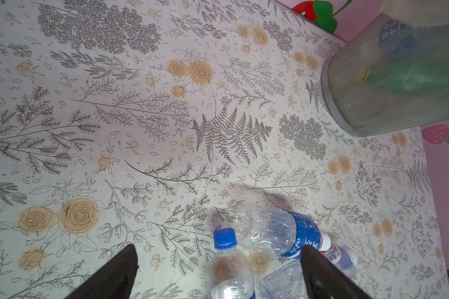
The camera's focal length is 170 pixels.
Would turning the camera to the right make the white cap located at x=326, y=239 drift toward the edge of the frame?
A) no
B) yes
A
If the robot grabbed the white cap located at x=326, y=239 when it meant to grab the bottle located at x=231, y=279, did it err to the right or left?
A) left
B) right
B
